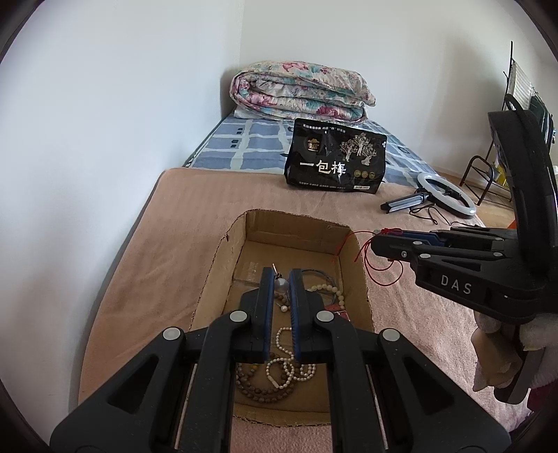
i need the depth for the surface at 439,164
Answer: Somewhere near 65.5 inches.
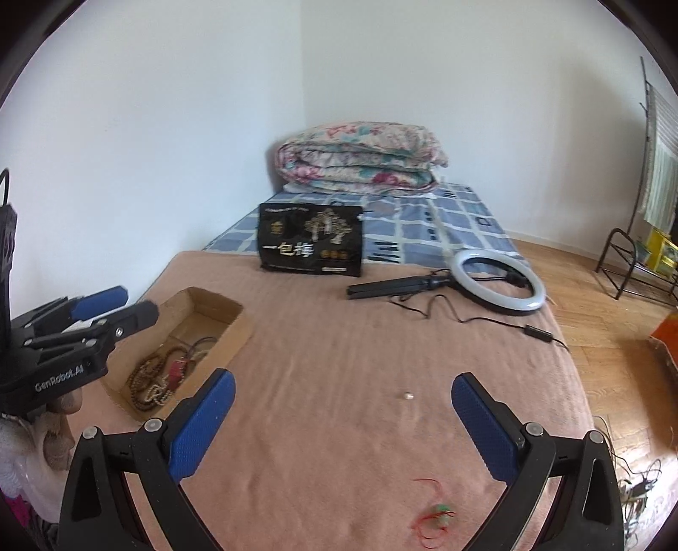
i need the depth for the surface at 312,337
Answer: Somewhere near 16.9 inches.
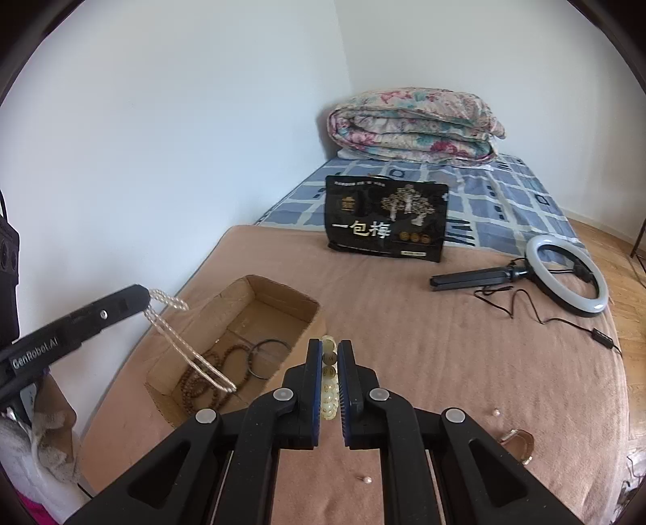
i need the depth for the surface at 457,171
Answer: Somewhere near 32.1 inches.
